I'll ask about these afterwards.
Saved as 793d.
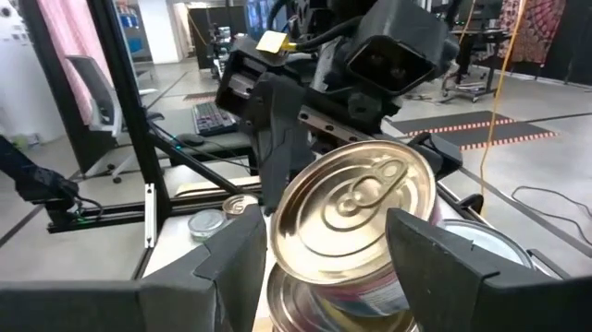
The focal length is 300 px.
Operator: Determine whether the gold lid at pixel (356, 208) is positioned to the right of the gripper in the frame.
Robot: Yes.
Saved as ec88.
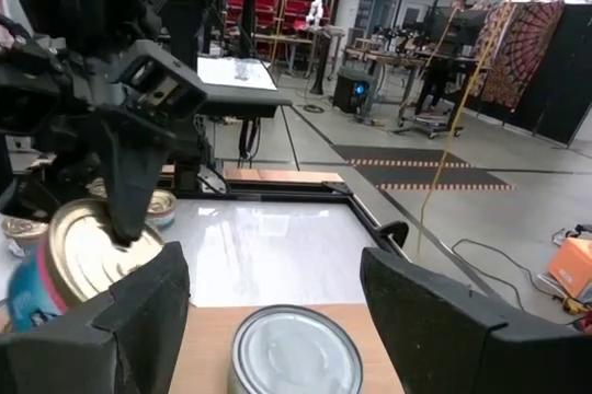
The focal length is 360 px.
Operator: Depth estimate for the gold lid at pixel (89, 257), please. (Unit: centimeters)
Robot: 18.3
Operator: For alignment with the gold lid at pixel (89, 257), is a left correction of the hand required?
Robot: Yes.
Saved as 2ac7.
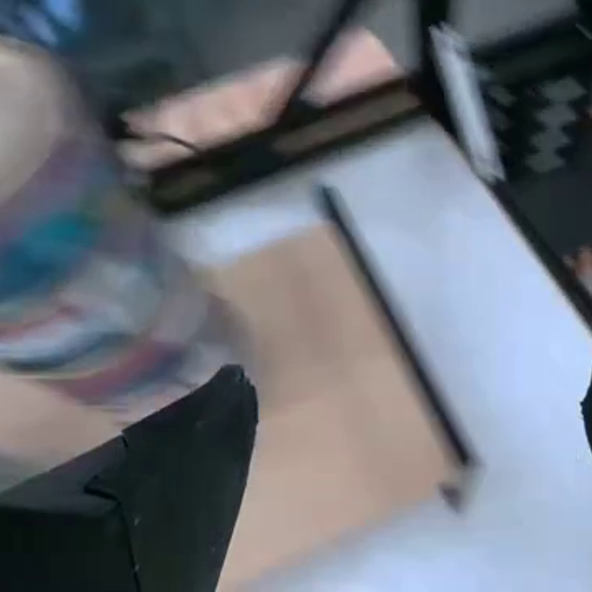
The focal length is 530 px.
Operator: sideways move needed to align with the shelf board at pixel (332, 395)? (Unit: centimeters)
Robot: 3.2 to the left
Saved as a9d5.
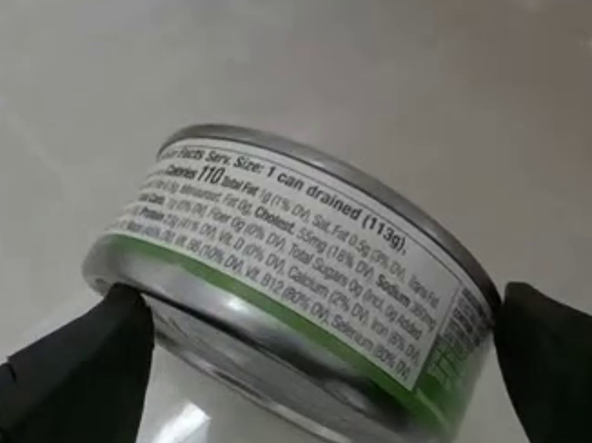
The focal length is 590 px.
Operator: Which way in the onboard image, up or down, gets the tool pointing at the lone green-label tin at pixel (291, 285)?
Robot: up
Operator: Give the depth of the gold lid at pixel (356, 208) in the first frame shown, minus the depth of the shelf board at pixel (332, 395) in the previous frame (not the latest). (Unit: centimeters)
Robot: -16.2
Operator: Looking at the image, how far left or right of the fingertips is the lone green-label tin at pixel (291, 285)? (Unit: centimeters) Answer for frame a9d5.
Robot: 0.7 to the left
